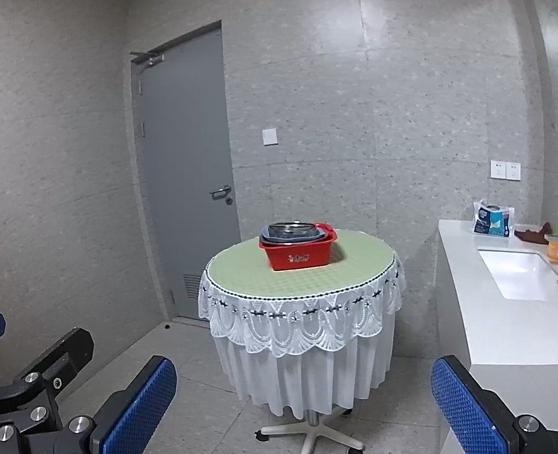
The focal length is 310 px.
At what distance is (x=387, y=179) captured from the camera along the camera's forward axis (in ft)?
4.836

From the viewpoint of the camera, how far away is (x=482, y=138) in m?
1.214

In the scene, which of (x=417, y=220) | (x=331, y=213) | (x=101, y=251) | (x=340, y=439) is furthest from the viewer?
(x=101, y=251)

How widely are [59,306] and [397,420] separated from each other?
2071 millimetres

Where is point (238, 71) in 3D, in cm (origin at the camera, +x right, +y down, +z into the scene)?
(-24.6, -91.3, 164.5)

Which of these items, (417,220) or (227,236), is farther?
(227,236)

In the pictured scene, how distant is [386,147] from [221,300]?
3.636 feet

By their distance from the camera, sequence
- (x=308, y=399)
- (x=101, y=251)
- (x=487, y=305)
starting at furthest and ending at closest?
(x=101, y=251), (x=308, y=399), (x=487, y=305)

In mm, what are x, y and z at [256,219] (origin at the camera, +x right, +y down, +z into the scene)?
(-136, -46, 1848)

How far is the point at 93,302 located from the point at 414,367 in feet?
6.953

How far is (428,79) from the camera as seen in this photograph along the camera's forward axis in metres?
1.255

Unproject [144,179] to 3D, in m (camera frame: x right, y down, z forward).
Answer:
(-1.031, -0.387, 2.203)

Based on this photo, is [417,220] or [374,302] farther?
[417,220]

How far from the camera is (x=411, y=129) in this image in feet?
4.458

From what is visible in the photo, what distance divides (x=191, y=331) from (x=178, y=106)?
163.6 cm

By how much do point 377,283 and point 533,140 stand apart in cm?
120.5

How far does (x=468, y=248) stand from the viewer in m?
1.038

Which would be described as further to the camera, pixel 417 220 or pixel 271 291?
pixel 417 220

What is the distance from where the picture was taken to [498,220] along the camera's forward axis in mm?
1144

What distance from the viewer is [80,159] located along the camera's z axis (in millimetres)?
1748

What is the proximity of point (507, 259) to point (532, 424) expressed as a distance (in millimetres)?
1258

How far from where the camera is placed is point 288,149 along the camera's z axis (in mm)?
1651

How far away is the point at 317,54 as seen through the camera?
1.445m
